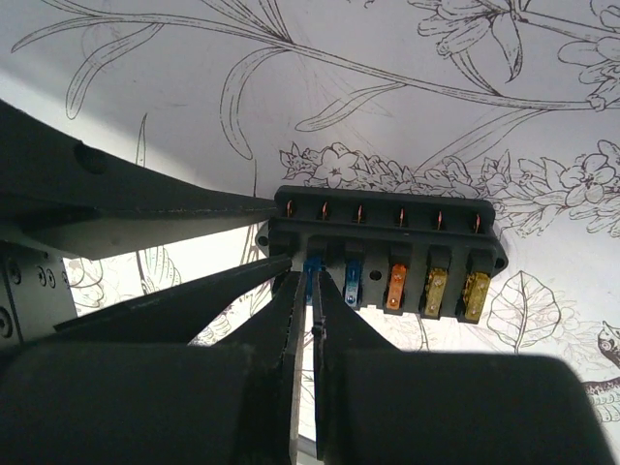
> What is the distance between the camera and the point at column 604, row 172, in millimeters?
149
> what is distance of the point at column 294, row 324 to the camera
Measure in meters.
0.097
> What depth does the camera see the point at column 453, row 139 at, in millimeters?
153
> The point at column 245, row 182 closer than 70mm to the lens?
No
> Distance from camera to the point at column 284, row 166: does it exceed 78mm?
Yes
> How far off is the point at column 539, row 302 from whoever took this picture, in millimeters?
181
